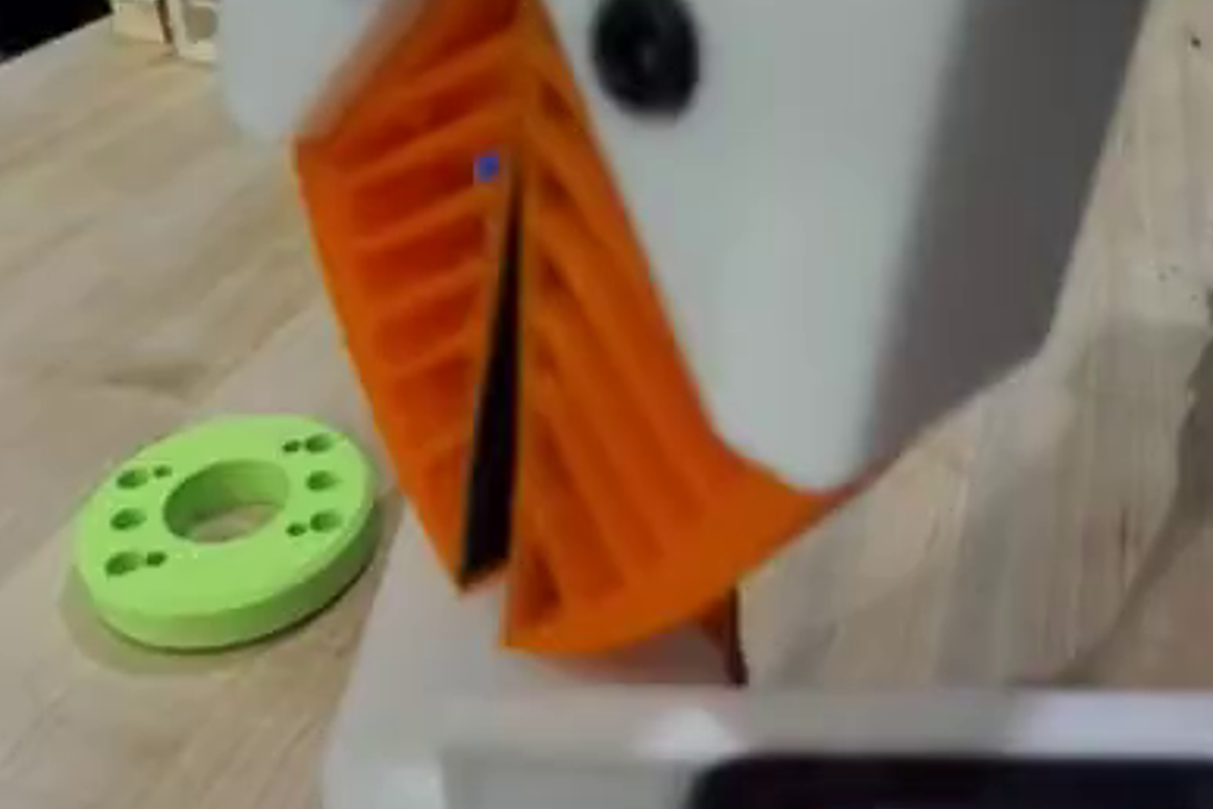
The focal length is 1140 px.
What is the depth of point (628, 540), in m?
0.126
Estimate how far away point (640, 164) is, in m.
0.097
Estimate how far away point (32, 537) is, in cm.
37.1
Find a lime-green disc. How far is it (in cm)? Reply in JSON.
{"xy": [227, 525], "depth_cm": 37.5}
